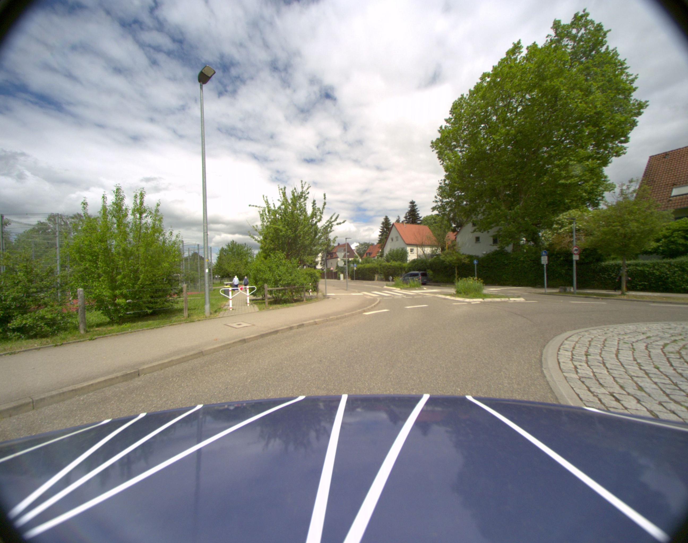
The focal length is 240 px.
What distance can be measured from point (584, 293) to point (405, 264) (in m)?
24.8

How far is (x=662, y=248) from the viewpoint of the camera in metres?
15.9

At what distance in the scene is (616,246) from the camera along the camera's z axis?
50.9 feet

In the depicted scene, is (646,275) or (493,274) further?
(493,274)

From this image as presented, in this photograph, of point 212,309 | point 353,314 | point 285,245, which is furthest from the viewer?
point 285,245

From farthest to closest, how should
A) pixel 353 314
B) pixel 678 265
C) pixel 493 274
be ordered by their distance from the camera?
pixel 493 274 → pixel 678 265 → pixel 353 314

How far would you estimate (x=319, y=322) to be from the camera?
7.97 m

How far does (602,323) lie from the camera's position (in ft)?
24.5

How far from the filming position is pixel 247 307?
36.7 ft

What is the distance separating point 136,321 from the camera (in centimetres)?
852

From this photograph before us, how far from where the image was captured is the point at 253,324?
25.2 feet

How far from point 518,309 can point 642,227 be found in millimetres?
10320

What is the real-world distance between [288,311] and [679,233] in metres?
24.6

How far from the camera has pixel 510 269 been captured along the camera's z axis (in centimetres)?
2395

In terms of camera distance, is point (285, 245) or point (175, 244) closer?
point (175, 244)

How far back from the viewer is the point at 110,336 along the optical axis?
5969 millimetres

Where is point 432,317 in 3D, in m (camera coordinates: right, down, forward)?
(3.23, 1.62, 8.96)

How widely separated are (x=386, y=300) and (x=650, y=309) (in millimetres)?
11687

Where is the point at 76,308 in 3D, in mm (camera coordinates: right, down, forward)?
(-6106, 788, 5491)

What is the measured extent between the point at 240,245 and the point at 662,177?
83720mm

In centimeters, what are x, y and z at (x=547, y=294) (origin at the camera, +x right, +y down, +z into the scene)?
(1404, 142, 1677)

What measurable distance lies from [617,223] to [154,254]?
2236cm

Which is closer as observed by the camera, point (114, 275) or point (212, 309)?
point (114, 275)
